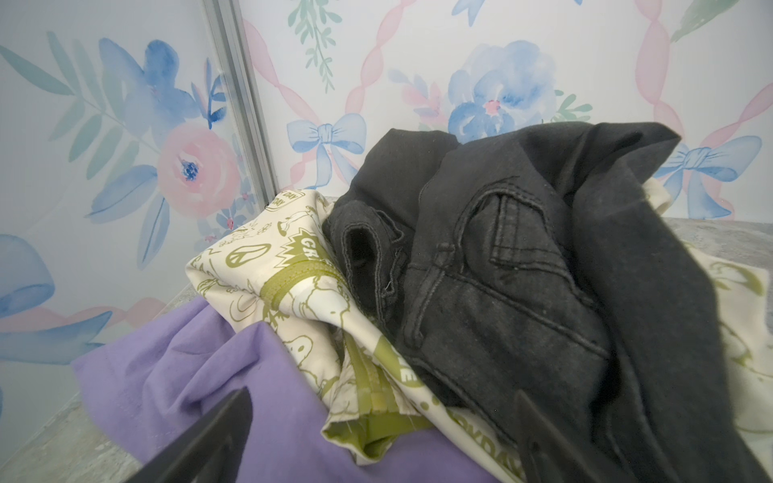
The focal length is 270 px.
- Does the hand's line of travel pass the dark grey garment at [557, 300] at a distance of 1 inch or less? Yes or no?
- No
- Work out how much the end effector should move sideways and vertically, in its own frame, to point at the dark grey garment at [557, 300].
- Shift 7.1 centimeters to the right and 2.2 centimeters up.
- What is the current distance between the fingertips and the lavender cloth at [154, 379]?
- Around 17.0 centimeters, I'd say.
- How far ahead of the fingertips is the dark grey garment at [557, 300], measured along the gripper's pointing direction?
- 2.4 centimeters in the pointing direction.
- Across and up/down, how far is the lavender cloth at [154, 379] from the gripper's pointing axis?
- In the gripper frame, pointing the fingers straight at the lavender cloth at [154, 379] calls for a shift of 14.6 centimeters to the left and 6.3 centimeters down.
